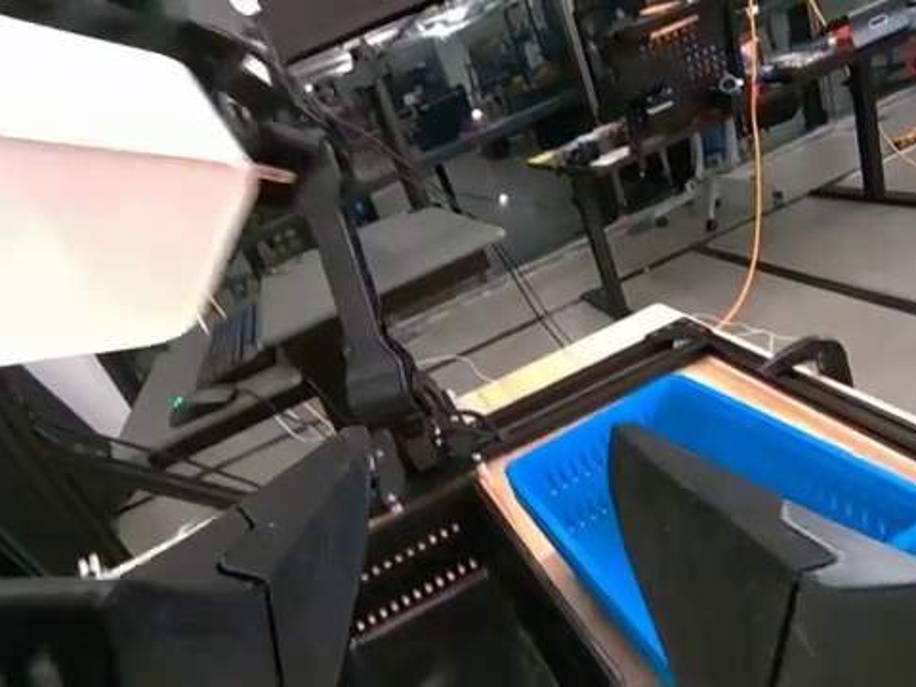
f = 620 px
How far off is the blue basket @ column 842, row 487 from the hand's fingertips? It measures 0.217 meters.
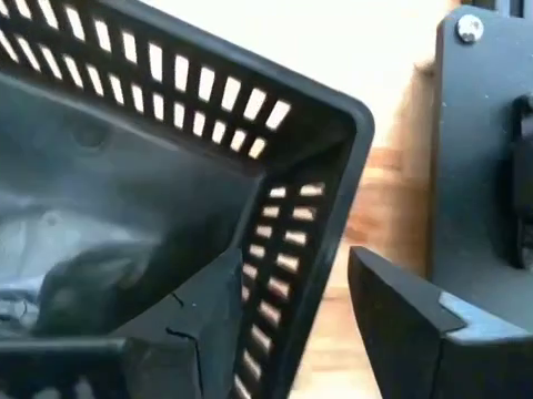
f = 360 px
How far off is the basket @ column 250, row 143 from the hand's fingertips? It measures 0.045 meters.
